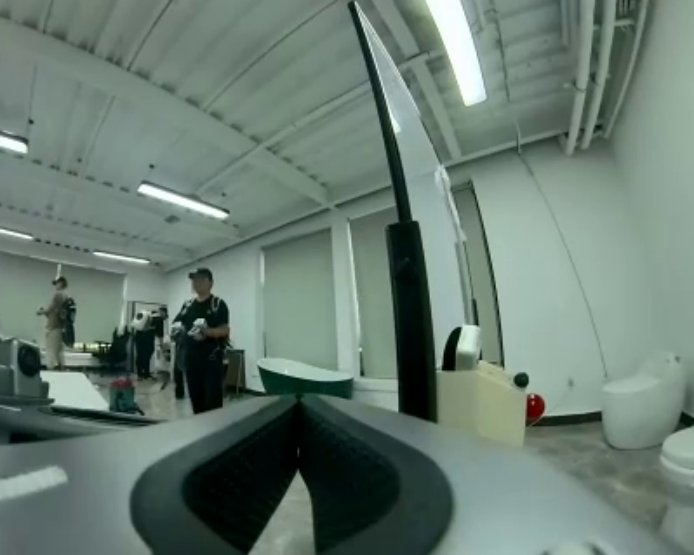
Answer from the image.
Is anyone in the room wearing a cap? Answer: Yes
Can you tell me which is farther away, the dark post at (409, 319) or the point at (458, 164)? Answer: point at (458, 164)
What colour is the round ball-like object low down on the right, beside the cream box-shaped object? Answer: Red
So how far away from us is the point at (338, 56) in this picture (m)? Digits only. Answer: 1.40
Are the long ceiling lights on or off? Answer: They are on
What's the z-distance of the point at (247, 65) from the camera (m)? Digits only. Answer: 1.35
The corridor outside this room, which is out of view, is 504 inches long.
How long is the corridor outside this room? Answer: The corridor outside this room is 504 inches long.
